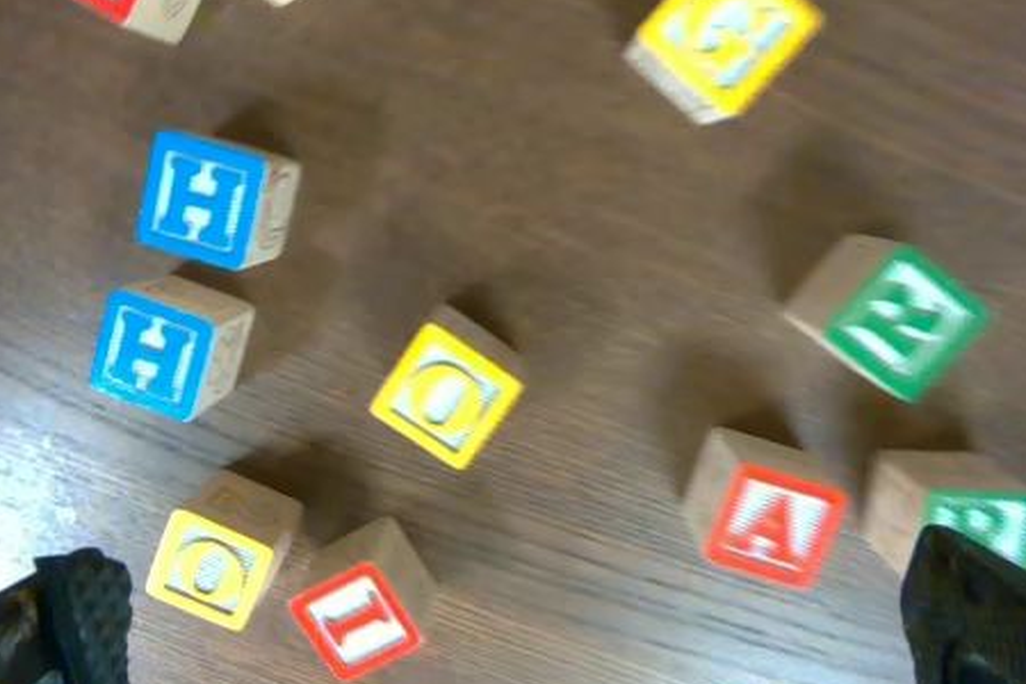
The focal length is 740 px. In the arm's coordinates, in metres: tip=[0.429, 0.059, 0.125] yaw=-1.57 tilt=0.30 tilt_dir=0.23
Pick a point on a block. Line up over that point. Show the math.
Block: pixel (176, 324)
Going straight down, the gripper lands at: (517, 391)
Offset right in the picture ≈ -0.092 m
Offset up in the picture ≈ 0.016 m
Picture right, in the arm's axes = (cos(yaw), sin(yaw)) = (cos(-1.57), sin(-1.57)) = (0.001, -1.000)
Picture up, in the arm's axes = (-sin(yaw), cos(yaw)) = (1.000, 0.001)
Move = offset right * picture right + offset up * picture up = -0.092 * (0.001, -1.000) + 0.016 * (1.000, 0.001) = (0.016, 0.092) m
New position = tip + move = (0.429, 0.059) + (0.016, 0.092) = (0.445, 0.151) m
Distance to move = sqrt(0.016^2 + 0.092^2) = 0.093 m
Lined up before moving (within 0.02 m)? 0.093 >= 0.02, so no
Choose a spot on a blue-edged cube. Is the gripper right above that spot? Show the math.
Blue-edged cube: pixel (222, 188)
Going straight down, the gripper lands at: (517, 391)
Offset right in the picture ≈ -0.077 m
Offset up in the picture ≈ 0.052 m
Picture right, in the arm's axes = (cos(yaw), sin(yaw)) = (cos(-1.57), sin(-1.57)) = (0.001, -1.000)
Picture up, in the arm's axes = (-sin(yaw), cos(yaw)) = (1.000, 0.001)
Move = offset right * picture right + offset up * picture up = -0.077 * (0.001, -1.000) + 0.052 * (1.000, 0.001) = (0.052, 0.077) m
New position = tip + move = (0.429, 0.059) + (0.052, 0.077) = (0.481, 0.136) m
Distance to move = sqrt(0.052^2 + 0.077^2) = 0.093 m
Lined up (within 0.02 m)? 0.093 >= 0.02, so no
